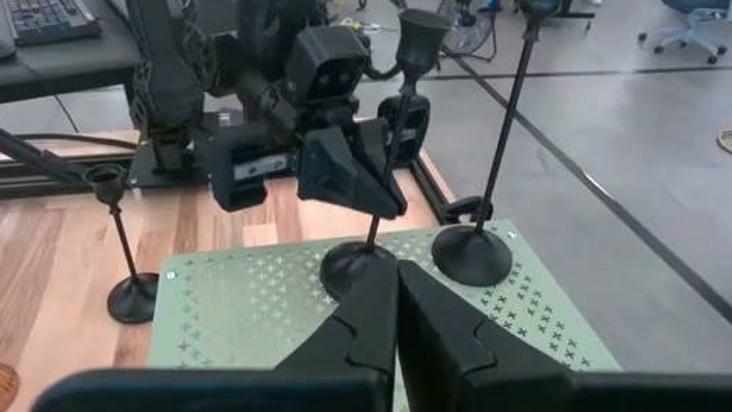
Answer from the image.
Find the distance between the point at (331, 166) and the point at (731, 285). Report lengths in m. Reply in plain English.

In the real scene, the point at (331, 166) and the point at (731, 285) are separated by 2.17 meters, point to point.

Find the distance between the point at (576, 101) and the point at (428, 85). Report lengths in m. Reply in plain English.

In the real scene, the point at (576, 101) and the point at (428, 85) are separated by 1.02 meters, point to point.

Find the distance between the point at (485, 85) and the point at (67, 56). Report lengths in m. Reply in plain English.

In the real scene, the point at (485, 85) and the point at (67, 56) are separated by 2.87 meters, point to point.

